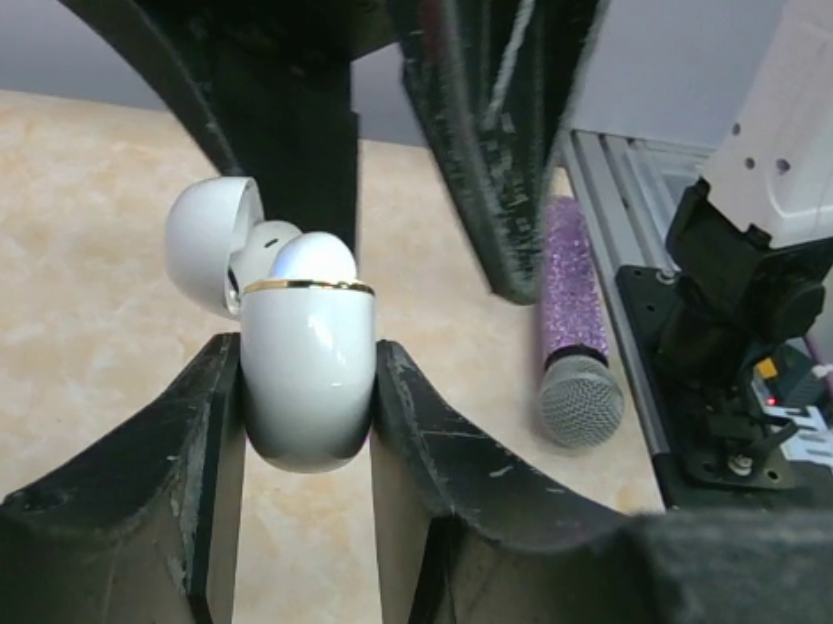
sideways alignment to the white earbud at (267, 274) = 0.6 centimetres to the left
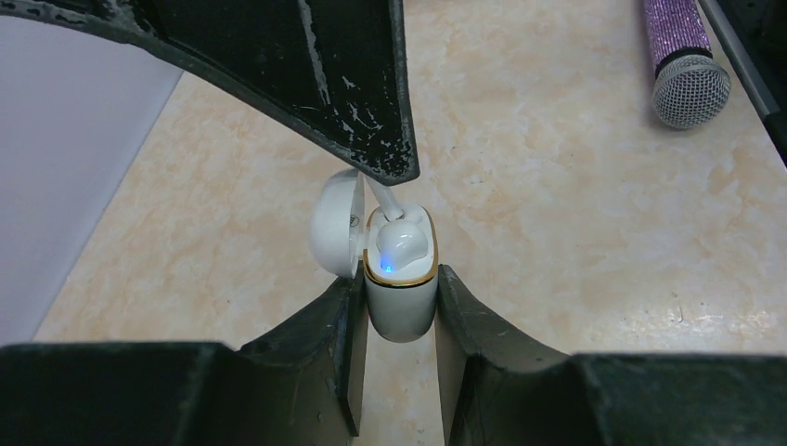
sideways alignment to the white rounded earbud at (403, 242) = 0.1 centimetres to the right
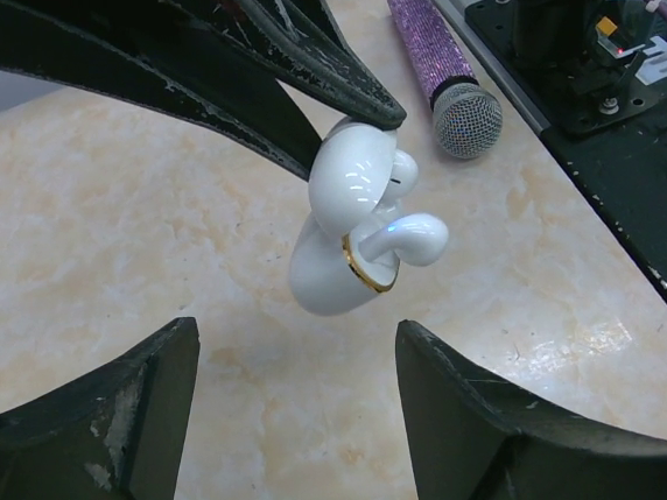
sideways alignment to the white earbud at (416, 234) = 3.2 centimetres to the right
